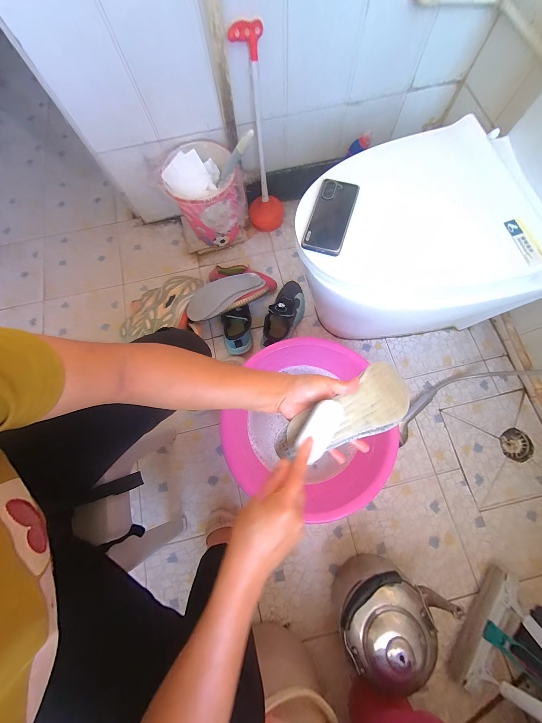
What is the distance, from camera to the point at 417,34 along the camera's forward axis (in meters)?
0.609

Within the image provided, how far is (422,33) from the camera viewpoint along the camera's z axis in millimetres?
609

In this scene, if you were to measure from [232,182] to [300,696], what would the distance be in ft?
3.903

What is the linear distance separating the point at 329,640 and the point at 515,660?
0.461 meters

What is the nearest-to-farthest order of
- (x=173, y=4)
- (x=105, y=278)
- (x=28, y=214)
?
(x=173, y=4), (x=105, y=278), (x=28, y=214)

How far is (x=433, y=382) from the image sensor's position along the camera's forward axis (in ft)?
2.656

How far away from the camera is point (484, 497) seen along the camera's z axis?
724 mm

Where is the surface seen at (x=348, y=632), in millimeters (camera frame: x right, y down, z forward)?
(173, 591, 546)

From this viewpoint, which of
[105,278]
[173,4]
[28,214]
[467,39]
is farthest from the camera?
[28,214]

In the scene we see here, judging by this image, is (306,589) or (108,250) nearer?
(306,589)

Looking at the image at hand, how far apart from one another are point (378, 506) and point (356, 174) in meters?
0.891

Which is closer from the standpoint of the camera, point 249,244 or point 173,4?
point 173,4

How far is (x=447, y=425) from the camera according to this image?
30.57 inches

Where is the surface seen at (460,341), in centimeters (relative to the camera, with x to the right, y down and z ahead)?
(68.0, -7.3, 84.9)

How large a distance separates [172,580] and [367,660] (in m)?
0.519

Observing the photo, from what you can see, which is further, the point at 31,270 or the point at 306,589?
the point at 31,270

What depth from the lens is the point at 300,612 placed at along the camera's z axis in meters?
0.678

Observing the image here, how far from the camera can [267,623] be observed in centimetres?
66.4

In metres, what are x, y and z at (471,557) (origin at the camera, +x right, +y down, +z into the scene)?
(0.571, 0.551, 0.689)

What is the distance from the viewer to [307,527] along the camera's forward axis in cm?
73.3

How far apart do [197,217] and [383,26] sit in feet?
2.250

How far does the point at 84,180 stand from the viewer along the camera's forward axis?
1103 mm

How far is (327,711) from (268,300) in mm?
1000
